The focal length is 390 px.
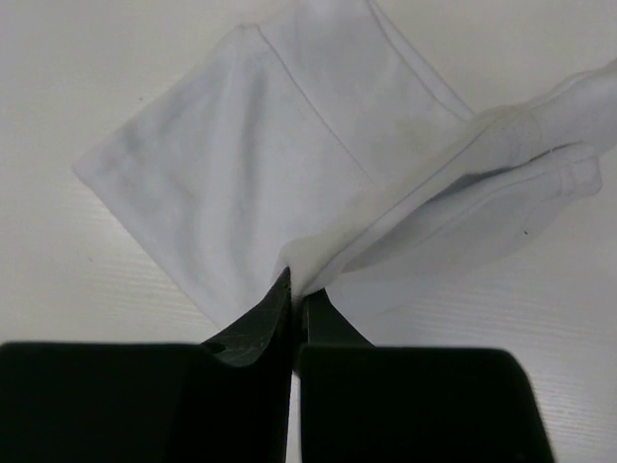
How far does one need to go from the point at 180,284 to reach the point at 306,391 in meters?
0.24

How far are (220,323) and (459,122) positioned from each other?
7.75 inches

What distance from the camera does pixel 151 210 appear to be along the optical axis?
249mm

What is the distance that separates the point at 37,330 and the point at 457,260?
0.28 metres

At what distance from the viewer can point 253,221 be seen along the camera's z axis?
0.810 ft

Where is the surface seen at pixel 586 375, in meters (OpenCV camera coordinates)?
(0.183, 0.095, 0.249)

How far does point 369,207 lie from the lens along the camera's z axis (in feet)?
0.78

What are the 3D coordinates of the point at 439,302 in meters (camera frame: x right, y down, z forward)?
(0.084, 0.046, 0.247)

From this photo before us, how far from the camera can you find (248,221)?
24.7 centimetres

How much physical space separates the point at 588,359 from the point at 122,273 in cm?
31.1

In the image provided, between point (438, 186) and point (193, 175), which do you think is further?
point (193, 175)

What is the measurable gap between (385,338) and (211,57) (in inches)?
8.17

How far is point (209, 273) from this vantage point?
9.88 inches

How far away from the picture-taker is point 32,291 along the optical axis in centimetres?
26.0

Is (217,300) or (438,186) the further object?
(217,300)

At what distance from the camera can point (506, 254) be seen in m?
0.24

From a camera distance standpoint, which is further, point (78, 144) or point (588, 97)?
point (78, 144)

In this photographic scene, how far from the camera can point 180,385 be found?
0.03m

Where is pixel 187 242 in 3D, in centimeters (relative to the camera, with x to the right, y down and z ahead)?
(-7.8, 0.7, 25.0)

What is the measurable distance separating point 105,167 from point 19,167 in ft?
0.19

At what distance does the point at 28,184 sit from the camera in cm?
25.3
